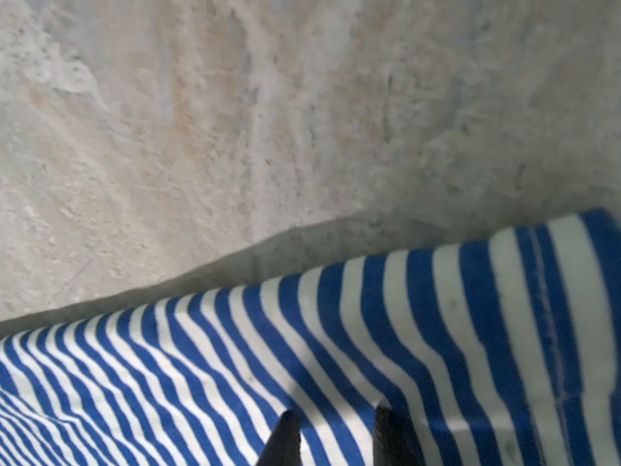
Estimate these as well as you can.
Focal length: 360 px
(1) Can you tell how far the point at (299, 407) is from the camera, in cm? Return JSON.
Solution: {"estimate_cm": 9.4}
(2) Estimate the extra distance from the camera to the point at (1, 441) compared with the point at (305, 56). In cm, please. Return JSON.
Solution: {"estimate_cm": 9.4}
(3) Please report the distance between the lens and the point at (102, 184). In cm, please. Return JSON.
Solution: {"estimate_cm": 9.6}
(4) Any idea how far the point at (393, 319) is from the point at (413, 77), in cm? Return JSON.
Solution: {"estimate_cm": 4.4}
